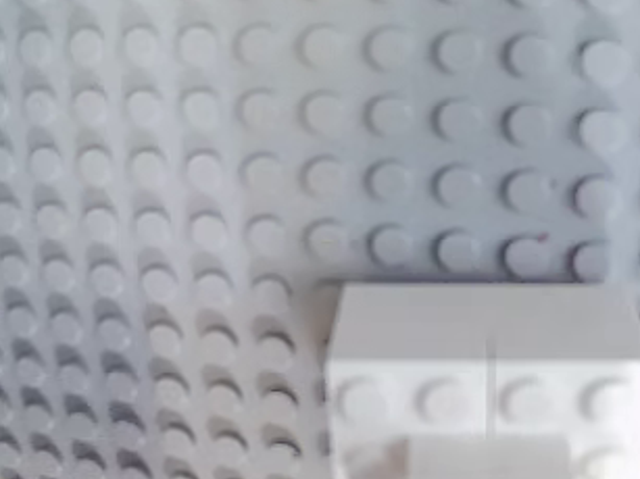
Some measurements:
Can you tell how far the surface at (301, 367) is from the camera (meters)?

0.153 meters

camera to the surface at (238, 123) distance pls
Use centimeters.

14.3 centimeters

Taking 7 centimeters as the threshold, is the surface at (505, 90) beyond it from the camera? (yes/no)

yes

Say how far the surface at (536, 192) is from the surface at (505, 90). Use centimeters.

1.3 centimeters

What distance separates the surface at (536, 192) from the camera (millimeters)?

133 millimeters

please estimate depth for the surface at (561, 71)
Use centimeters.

12.7 centimeters

